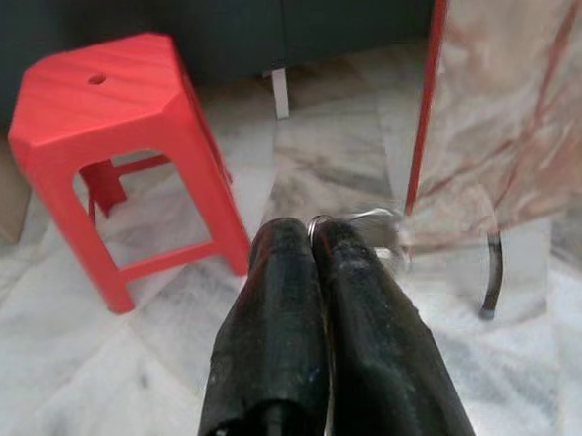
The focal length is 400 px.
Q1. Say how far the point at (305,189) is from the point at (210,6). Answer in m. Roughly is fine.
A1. 0.47

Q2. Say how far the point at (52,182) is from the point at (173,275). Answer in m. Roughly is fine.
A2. 0.37

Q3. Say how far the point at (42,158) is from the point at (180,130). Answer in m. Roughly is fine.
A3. 0.20

